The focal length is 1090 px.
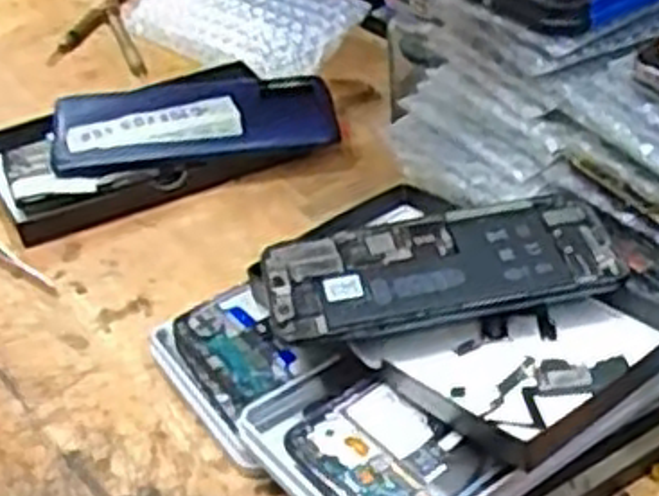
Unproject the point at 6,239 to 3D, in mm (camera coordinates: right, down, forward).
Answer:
(-176, -4, 616)

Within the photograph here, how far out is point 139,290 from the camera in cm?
57.4

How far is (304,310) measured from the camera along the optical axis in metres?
0.47

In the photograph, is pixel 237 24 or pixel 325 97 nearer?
pixel 325 97

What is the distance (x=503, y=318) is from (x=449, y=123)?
129mm

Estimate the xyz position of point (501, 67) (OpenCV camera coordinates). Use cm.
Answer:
(8.5, -8.9, 53.2)

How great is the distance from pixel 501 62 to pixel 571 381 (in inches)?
6.86

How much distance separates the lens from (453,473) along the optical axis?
41.8cm

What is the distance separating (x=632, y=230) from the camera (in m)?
0.48

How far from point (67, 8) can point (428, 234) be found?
0.44 meters

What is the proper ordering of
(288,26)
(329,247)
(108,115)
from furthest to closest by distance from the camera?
1. (288,26)
2. (108,115)
3. (329,247)

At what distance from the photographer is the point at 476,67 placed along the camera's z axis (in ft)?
1.79

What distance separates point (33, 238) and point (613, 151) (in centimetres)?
31.4

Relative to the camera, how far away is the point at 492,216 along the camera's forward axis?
507 mm

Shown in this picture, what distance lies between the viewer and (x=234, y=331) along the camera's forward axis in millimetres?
501

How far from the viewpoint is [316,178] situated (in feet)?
2.11

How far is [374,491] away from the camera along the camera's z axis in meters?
0.42

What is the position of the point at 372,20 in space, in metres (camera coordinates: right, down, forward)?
(0.030, -0.154, 0.747)

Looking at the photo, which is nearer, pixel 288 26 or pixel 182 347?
pixel 182 347

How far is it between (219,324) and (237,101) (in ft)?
0.66

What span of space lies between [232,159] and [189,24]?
0.17 m

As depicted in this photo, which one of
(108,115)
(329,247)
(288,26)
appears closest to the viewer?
(329,247)
